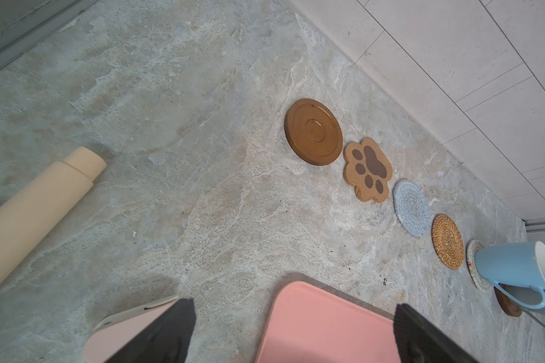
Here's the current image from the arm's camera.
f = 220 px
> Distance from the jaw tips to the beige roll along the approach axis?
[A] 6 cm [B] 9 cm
[B]
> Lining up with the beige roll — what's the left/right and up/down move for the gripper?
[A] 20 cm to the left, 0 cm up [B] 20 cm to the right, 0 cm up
[A]
